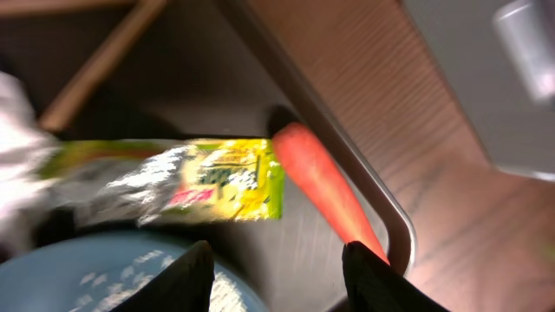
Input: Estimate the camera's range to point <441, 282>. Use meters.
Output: That's 0.234 meters.
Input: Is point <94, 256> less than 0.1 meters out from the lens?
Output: no
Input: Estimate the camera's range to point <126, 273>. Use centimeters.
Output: 18.0 centimeters, roughly.
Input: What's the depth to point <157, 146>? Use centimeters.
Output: It's 17.0 centimeters away.
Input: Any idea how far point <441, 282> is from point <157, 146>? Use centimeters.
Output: 24.7 centimeters or so.
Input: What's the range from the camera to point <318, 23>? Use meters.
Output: It's about 0.187 meters away.
